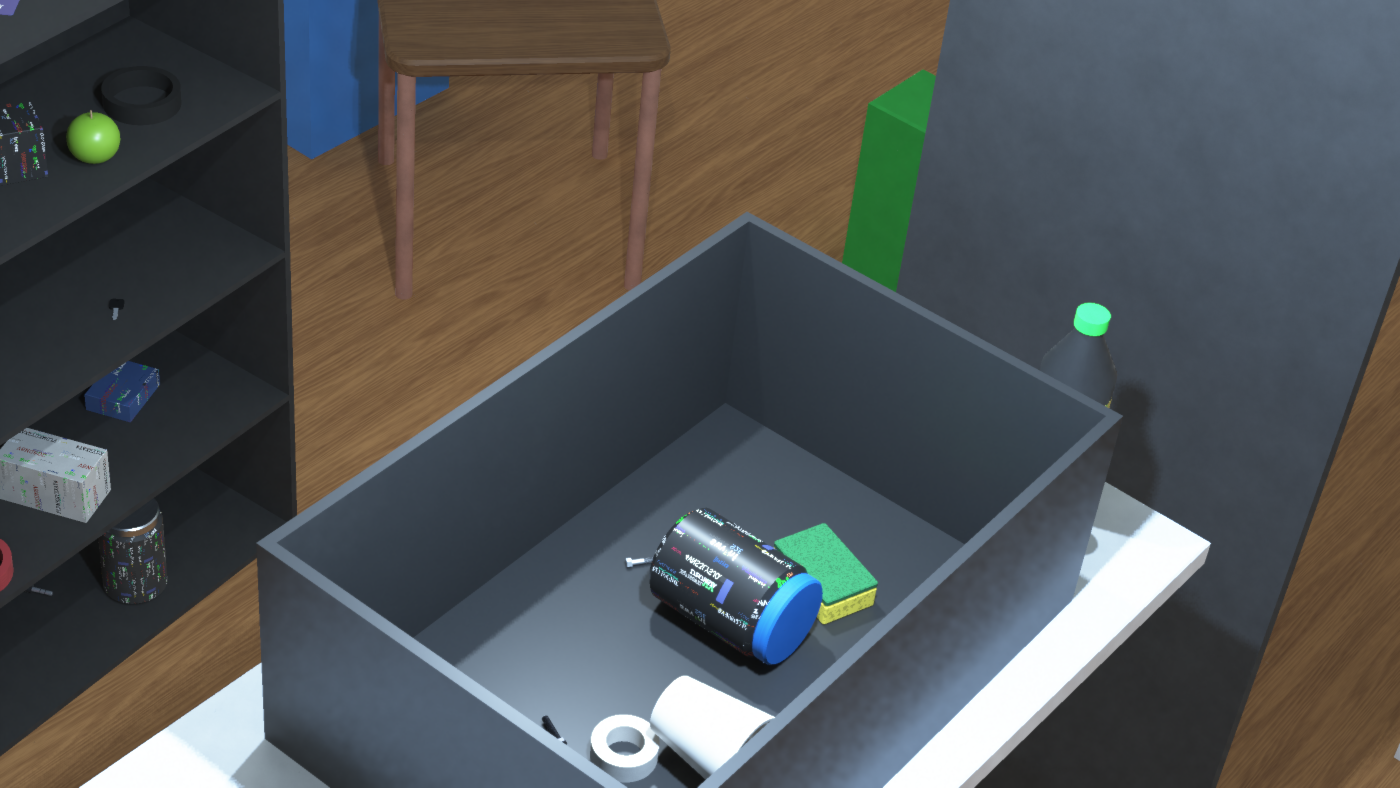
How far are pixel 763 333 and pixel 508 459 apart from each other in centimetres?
32.0

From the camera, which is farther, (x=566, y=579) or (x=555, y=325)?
(x=555, y=325)

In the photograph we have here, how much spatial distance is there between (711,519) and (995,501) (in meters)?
0.267

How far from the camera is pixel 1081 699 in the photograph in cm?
273.4

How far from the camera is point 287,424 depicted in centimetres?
328.1

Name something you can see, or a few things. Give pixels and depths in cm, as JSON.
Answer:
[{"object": "jar", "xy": [735, 586], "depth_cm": 196.0}]

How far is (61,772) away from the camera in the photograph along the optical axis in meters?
3.034

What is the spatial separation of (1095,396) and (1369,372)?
1986 mm

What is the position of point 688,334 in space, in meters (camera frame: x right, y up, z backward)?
(-0.010, 0.054, -2.131)

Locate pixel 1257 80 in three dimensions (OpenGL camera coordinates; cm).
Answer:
(51.9, 29.2, -218.7)

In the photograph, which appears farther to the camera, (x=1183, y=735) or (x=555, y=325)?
(x=555, y=325)

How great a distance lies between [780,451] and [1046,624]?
1.013 feet

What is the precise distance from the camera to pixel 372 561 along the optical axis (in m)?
1.878

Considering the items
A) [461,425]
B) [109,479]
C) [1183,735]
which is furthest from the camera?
[109,479]

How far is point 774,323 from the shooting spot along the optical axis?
2.163m

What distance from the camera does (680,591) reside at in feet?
6.519

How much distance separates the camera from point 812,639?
2032 millimetres

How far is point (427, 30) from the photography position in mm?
3611
